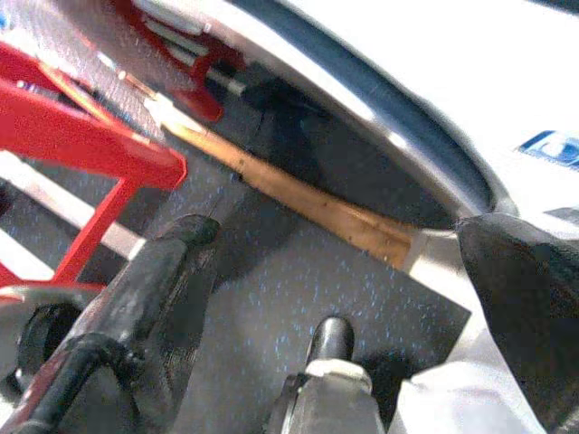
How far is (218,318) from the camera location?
0.662 metres

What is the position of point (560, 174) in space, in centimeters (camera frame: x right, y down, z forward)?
(12.3, -1.7, 16.5)

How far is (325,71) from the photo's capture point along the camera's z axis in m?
0.159

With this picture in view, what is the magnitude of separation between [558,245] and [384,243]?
619 millimetres

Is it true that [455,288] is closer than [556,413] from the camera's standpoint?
No

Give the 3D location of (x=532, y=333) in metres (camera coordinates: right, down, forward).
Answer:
(0.048, 0.024, 0.072)

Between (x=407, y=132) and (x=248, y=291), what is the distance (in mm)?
542

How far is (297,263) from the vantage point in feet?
2.153

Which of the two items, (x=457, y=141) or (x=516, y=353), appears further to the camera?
(x=457, y=141)

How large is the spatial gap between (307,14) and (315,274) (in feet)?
1.748

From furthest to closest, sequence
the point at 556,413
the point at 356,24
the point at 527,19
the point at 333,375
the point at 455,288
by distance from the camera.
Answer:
the point at 455,288
the point at 333,375
the point at 356,24
the point at 527,19
the point at 556,413

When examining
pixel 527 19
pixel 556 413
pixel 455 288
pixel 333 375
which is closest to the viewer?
pixel 556 413

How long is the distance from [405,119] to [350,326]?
523 mm

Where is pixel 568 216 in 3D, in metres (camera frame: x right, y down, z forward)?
(0.153, 0.002, 0.200)

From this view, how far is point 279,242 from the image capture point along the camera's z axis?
0.666 meters

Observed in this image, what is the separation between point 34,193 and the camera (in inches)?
30.57

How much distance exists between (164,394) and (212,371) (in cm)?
65.1

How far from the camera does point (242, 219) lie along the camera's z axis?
682 millimetres

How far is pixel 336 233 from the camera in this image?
0.673 metres

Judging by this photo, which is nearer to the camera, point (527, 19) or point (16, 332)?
point (527, 19)

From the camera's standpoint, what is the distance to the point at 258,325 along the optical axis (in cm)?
65.0

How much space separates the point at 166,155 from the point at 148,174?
0.182 feet

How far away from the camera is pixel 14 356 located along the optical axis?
0.346 meters
